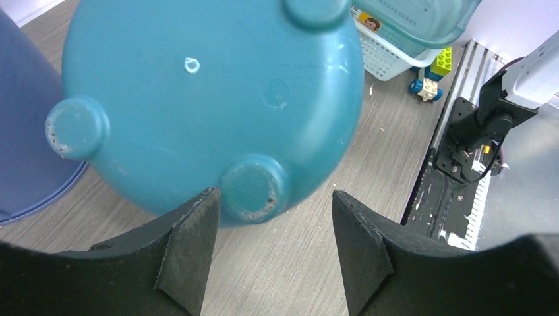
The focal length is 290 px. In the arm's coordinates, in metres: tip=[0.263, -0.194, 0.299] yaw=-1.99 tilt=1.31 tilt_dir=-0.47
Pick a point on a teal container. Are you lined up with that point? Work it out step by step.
Teal container: pixel (212, 83)
Spot straight below the gripper: (274, 193)
Gap right in the image ≈ -0.038 m
Gap up in the image ≈ 0.058 m
Image right, in the arm's axes = (cos(yaw), sin(yaw)) = (cos(-1.99), sin(-1.99)) = (-0.407, -0.913)
Image up, in the arm's axes = (-sin(yaw), cos(yaw)) = (0.913, -0.407)
Move = gap right × image right + gap up × image up = -0.038 × (-0.407, -0.913) + 0.058 × (0.913, -0.407) = (0.068, 0.011) m
Goal = tip + move = (0.263, -0.194) + (0.068, 0.011) = (0.331, -0.183) m
Distance to move = √(0.068² + 0.011²) = 0.069 m
Lined up (within 0.02 m)? 0.069 ≥ 0.02, so no
